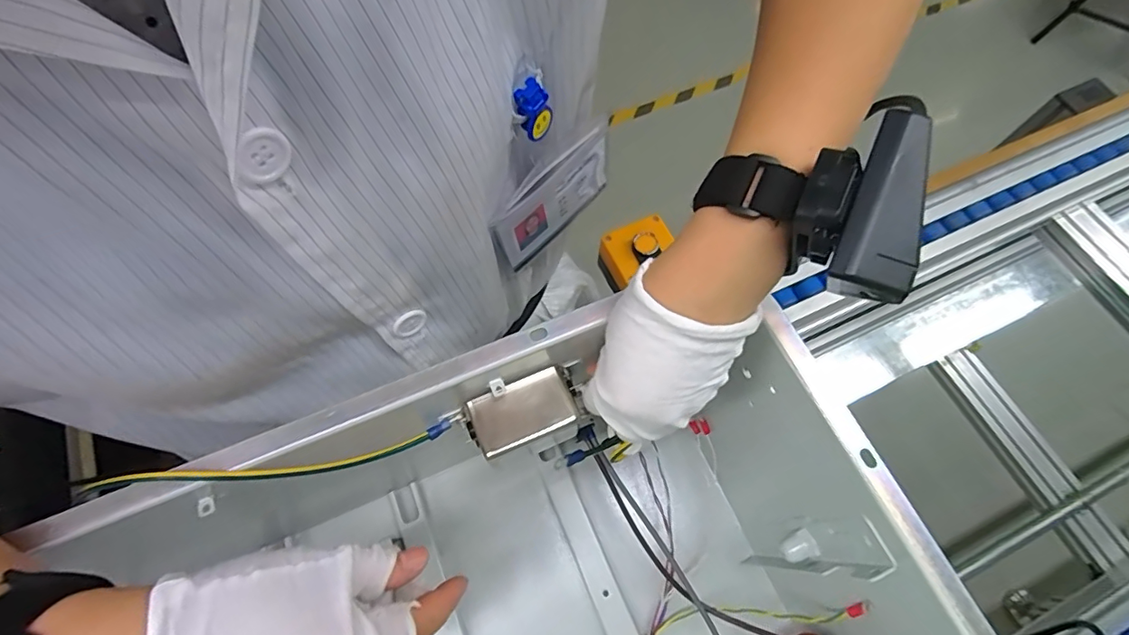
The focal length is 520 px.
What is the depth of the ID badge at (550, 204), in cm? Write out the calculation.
Endpoints: (497, 242), (607, 132)
True size ≈ 9.8 cm
Apparent size = sqrt((607 - 497)^2 + (242 - 132)^2) = 156 px
Depth = focal length * true size / apparent size = 520 * 9.8 / 156 = 32.7 cm
